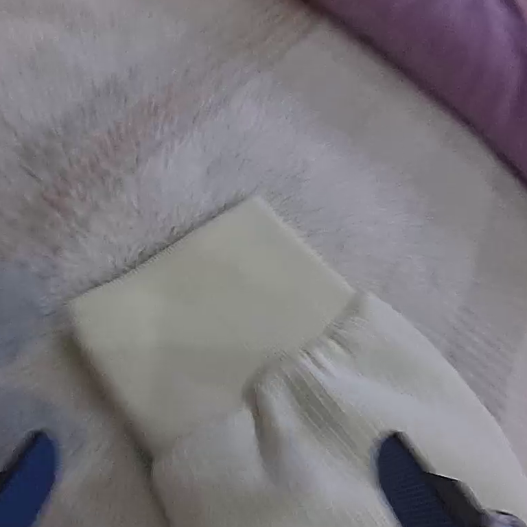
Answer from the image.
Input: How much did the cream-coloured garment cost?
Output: Can't tell from the photo
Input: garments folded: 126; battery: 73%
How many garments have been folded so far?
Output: 126 garments
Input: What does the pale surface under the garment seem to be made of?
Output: Soft, fuzzy fabric
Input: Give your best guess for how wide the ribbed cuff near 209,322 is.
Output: 6.3 cm.
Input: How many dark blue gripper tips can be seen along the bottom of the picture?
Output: Two
